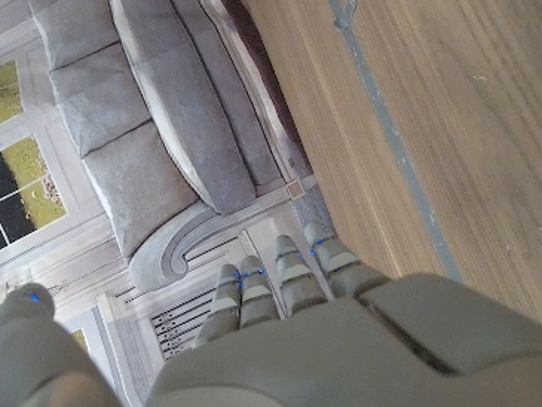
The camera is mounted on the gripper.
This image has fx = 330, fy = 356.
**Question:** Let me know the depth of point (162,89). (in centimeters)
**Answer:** Around 59.5 cm

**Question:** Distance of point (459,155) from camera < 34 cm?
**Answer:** Yep

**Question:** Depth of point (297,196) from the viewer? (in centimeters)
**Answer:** Around 60.0 cm

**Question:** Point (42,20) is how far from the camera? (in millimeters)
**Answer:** Around 642 mm

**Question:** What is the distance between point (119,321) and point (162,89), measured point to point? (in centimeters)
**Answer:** Around 39.1 cm

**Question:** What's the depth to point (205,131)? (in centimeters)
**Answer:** Around 59.9 cm

